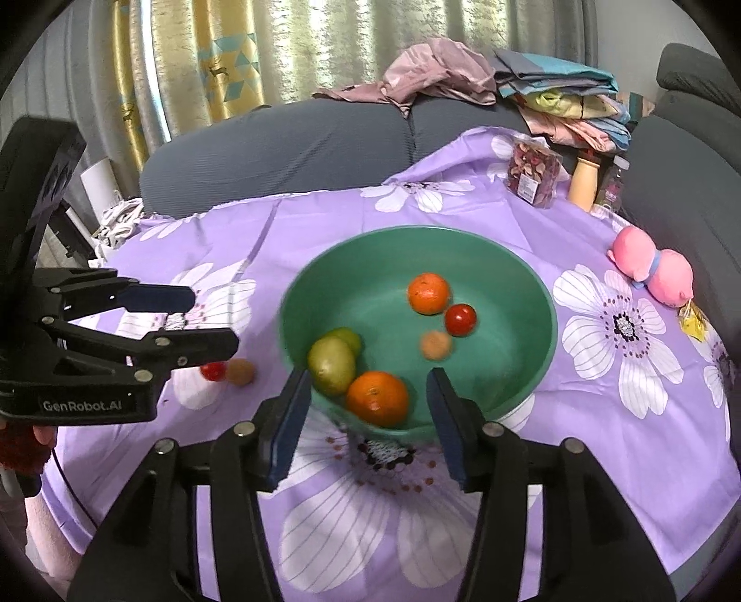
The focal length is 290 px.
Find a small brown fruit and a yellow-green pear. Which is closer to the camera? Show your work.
Small brown fruit: at (435, 345), depth ≈ 23.1 cm
Yellow-green pear: at (331, 363), depth ≈ 19.7 cm
Compare the depths: 19.7 < 23.1
Answer: yellow-green pear
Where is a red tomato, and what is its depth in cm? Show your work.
Pixel: (460, 319)
Opposite edges: (444, 320), (477, 320)
Size in the image = 477 - 444 = 33 px
Actual size ≈ 3.0 cm
Depth = focal length · actual size / size in the image = 290 · 3.0 / 33 = 26.4 cm
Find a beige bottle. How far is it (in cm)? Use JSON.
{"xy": [584, 183], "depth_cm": 45.6}
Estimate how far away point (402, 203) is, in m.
0.45
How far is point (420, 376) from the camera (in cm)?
23.3
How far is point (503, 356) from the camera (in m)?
0.23
